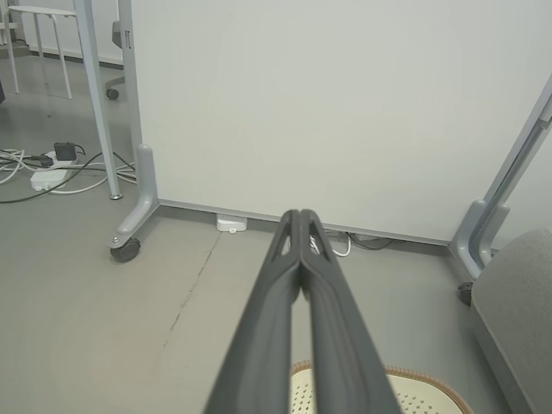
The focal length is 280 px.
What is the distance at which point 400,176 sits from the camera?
0.74m

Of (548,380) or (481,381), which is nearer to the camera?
(548,380)

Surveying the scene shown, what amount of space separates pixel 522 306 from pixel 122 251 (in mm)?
877

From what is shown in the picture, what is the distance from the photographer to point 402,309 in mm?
702

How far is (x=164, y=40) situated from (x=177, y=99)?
0.13 meters

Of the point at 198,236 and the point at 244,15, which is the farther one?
the point at 198,236

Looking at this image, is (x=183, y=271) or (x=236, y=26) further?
(x=183, y=271)

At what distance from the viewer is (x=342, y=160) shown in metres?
0.73

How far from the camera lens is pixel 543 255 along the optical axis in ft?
1.47

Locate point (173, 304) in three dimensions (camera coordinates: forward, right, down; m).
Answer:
(0.666, -0.228, 0.221)

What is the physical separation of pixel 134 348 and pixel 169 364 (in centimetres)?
7.9

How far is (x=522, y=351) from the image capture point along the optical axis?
0.43 m

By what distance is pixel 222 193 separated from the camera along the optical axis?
83.6 centimetres

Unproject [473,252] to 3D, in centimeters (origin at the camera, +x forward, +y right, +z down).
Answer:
(82.1, 62.7, 14.5)

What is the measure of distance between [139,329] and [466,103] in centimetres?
89.4

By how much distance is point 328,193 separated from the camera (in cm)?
79.4

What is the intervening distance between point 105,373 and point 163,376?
10.3 centimetres

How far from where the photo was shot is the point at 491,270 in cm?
55.4

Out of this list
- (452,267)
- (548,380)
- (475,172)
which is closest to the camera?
(548,380)

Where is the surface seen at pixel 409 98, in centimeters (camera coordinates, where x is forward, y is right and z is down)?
(62.9, 31.9, -26.1)

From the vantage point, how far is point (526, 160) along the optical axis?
0.66 metres

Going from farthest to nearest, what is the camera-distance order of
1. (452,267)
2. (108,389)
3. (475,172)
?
(452,267), (475,172), (108,389)

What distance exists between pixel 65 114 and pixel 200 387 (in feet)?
5.68
